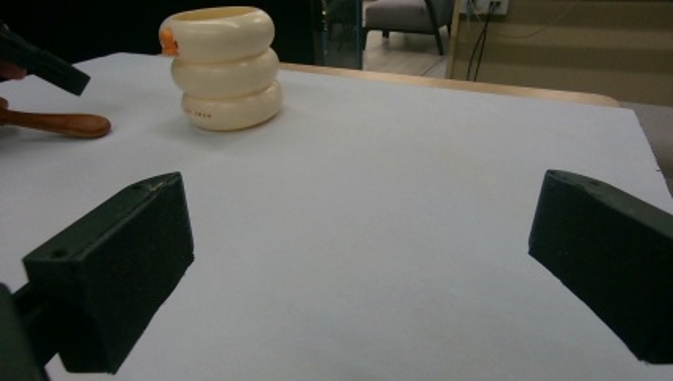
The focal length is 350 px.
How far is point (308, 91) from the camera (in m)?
0.428
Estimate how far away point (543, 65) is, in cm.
133.1
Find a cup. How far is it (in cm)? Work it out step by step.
Location: (226, 67)
Edge pixels: (171, 76), (278, 61)
Apparent size = √((278 - 171)² + (76 - 61)²) = 108 px
Real size ≈ 10.0 cm
Depth = focal length × real size / apparent size = 350 × 10.0 / 108 = 32.4 cm
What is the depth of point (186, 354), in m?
0.150
